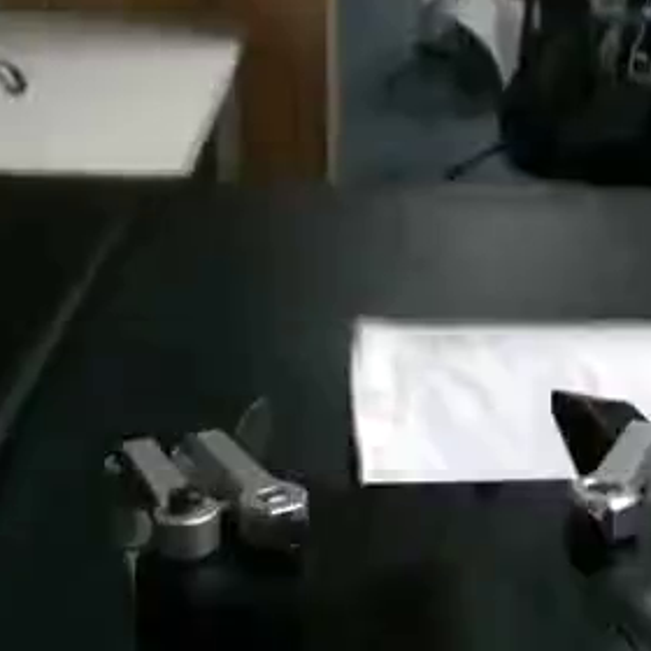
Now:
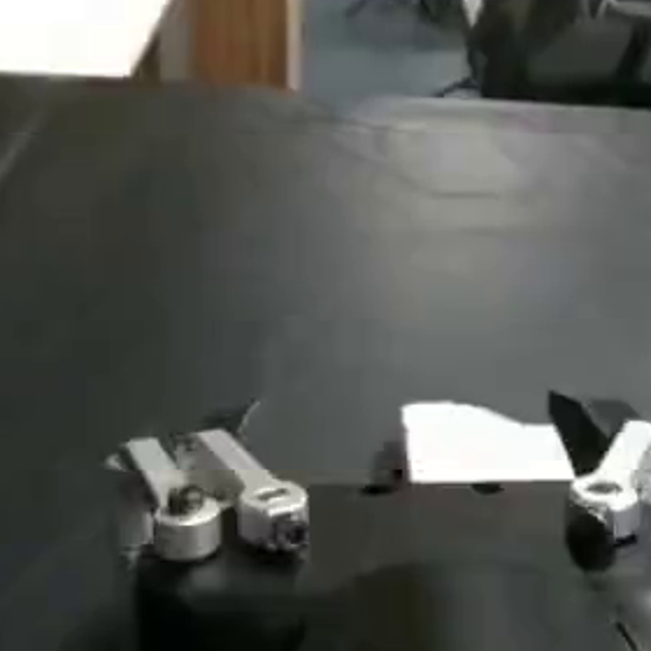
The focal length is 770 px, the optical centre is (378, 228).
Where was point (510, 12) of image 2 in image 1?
[535, 85]
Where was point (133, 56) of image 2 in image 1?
[193, 152]
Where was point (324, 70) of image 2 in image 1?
[366, 138]
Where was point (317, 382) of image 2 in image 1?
[344, 418]
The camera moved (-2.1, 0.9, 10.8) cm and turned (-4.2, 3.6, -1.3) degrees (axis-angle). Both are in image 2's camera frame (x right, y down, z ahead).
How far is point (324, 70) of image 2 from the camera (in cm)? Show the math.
In image 1: (366, 138)
Lens distortion: small
Corrected for the turn = (366, 138) rotated by (4.2, -3.6, 1.3) degrees = (320, 79)
Shift in y = 79 − 70 = 9 px, too small to triangulate
Estimated depth ≈ 285.8 cm
